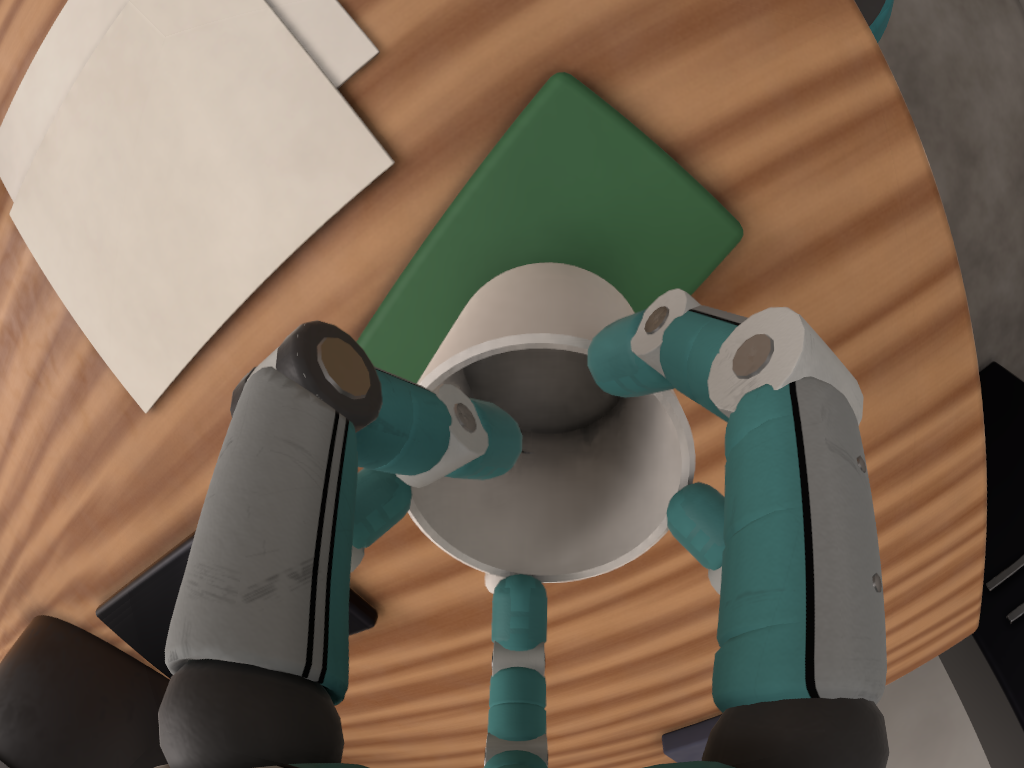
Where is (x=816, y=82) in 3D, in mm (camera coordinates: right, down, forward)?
(166, -164, 212)

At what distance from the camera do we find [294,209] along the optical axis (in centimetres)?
26.0

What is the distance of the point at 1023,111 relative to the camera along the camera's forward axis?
70.0 cm

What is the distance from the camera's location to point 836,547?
41 millimetres

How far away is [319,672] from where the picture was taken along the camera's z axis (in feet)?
0.134

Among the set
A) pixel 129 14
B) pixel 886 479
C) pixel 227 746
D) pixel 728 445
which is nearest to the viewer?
pixel 227 746

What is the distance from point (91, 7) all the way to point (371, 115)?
9.67 inches

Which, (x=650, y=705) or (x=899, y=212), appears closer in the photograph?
(x=899, y=212)

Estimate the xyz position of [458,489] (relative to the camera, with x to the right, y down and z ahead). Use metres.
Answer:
(-0.020, 0.039, 0.185)

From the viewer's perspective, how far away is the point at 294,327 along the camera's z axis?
299 mm

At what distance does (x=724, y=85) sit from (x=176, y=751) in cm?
30.1

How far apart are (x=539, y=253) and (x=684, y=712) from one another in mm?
520

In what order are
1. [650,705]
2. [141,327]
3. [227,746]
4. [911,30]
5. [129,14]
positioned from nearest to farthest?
1. [227,746]
2. [129,14]
3. [141,327]
4. [650,705]
5. [911,30]

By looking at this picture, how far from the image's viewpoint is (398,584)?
1.295ft

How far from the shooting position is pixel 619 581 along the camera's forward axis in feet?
1.233

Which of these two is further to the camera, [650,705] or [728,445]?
[650,705]

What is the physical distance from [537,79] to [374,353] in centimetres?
17.4

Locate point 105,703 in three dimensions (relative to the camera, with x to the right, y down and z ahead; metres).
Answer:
(-0.587, 0.461, 0.473)

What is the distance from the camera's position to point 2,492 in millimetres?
429

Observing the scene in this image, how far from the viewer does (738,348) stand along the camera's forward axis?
0.224ft

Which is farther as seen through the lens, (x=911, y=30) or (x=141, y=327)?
(x=911, y=30)

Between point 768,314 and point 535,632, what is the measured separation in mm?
124

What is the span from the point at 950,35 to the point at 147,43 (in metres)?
1.441
